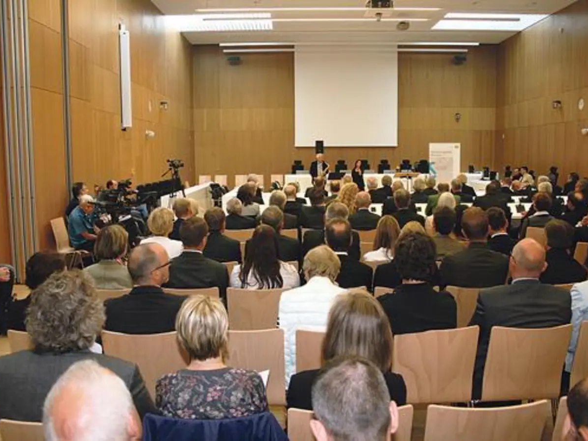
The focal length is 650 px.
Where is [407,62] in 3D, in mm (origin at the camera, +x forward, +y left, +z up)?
(20032, -3487, 4842)

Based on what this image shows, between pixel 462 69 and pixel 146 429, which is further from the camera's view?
pixel 462 69

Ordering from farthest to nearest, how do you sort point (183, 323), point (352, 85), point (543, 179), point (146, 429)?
point (352, 85)
point (543, 179)
point (183, 323)
point (146, 429)

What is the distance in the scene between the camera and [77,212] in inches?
311

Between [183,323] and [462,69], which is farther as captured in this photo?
[462,69]

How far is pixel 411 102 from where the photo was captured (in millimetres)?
20204

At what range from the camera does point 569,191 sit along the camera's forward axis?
33.3ft

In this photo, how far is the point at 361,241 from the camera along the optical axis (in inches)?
260

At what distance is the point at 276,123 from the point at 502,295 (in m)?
17.1

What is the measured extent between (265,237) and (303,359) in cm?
130

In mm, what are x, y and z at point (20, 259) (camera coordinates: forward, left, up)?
(8117, 3418, -493)

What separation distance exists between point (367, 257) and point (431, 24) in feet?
42.4

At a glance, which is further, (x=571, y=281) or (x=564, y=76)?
(x=564, y=76)

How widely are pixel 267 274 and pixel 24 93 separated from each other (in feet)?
17.1

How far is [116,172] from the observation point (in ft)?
39.5

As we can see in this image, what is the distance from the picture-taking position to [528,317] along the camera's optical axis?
3.32 metres

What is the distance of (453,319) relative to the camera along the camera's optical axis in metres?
3.41

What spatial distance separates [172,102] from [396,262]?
14.4 metres

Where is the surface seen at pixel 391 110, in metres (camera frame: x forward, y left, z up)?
(19.33, -2.88, 3.26)

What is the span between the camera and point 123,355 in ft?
10.2

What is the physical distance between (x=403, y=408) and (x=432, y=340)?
1030 mm

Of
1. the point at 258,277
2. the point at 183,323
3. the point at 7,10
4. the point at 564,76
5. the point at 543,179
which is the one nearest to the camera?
the point at 183,323

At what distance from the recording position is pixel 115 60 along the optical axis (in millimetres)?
12157
